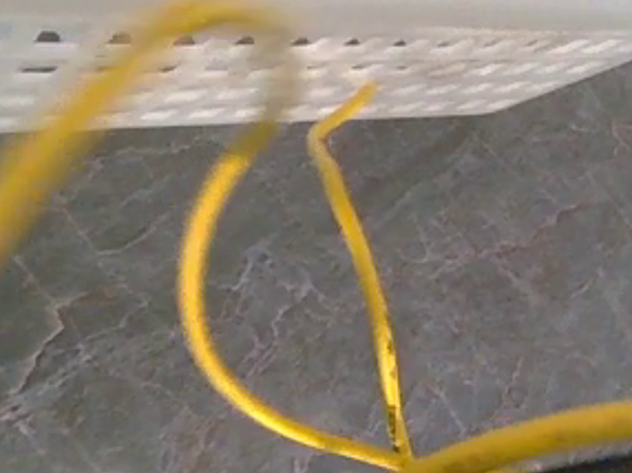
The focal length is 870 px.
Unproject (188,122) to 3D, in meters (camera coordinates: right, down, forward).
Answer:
(-0.027, -0.024, 0.188)

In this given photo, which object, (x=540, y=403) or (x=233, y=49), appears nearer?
(x=233, y=49)

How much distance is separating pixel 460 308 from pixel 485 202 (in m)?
0.035

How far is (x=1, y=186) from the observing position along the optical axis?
17.4 centimetres

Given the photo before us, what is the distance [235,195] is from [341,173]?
3.1 cm

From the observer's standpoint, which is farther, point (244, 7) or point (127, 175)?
point (127, 175)

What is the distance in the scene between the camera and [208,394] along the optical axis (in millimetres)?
179

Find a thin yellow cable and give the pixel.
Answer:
(538,447)

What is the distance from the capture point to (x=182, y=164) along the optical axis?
199 millimetres

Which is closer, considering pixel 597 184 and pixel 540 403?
pixel 540 403

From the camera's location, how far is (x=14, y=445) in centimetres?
15.8

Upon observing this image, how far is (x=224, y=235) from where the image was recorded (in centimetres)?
19.6

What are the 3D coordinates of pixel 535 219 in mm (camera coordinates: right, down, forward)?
(61, -4, 244)

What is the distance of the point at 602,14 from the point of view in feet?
0.373

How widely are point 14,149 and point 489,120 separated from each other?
135 millimetres

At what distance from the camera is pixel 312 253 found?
0.205m

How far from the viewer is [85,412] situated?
0.544 feet
